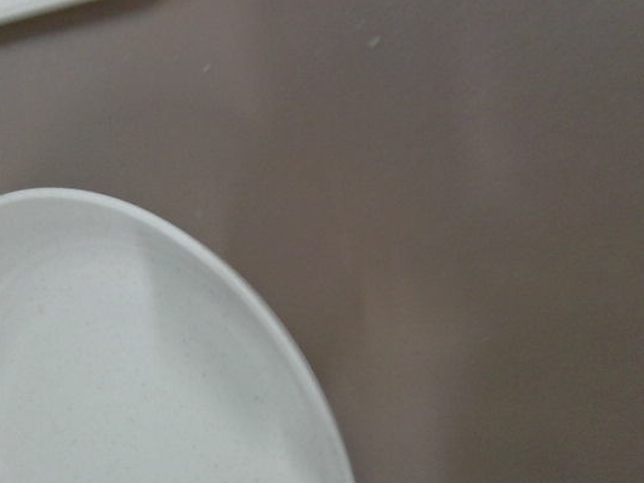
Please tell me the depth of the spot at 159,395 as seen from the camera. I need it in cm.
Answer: 18.7
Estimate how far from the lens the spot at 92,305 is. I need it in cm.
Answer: 19.5
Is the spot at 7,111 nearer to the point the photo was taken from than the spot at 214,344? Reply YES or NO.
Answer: NO
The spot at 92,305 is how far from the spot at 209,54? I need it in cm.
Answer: 12.6
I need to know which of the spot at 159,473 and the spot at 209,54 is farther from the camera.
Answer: spot at 209,54
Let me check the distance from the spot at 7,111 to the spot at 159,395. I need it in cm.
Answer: 19.9
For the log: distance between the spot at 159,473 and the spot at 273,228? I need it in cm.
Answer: 11.0
